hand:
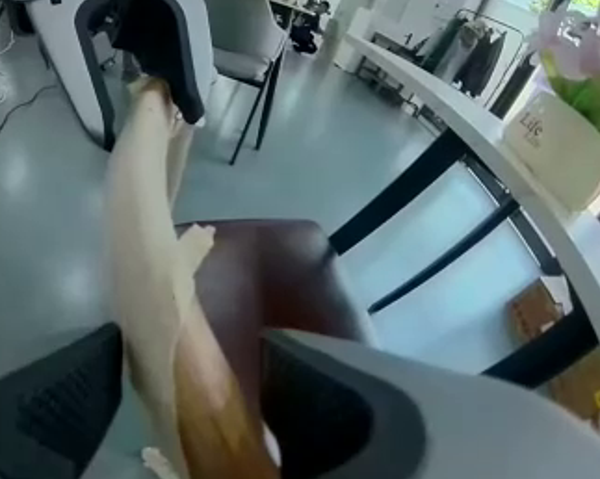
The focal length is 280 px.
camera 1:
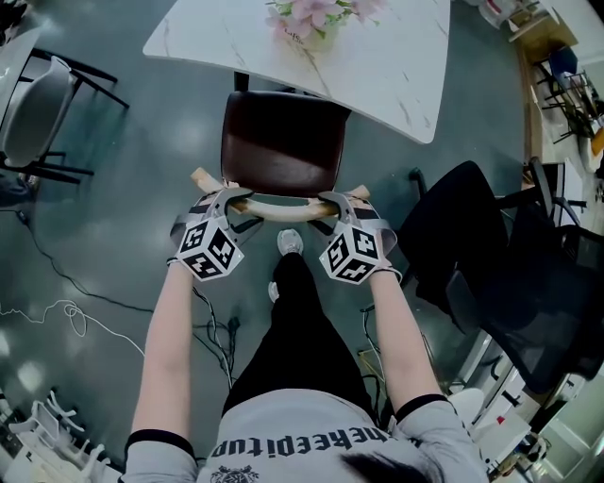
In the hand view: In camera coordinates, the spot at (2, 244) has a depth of 53.2 cm.
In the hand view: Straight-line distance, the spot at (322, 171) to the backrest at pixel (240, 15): 102.2 cm.
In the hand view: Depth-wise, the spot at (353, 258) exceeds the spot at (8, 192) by 70.1 cm.
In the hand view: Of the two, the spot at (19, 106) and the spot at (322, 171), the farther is the spot at (322, 171).
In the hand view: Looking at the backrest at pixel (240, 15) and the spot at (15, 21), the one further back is the backrest at pixel (240, 15).
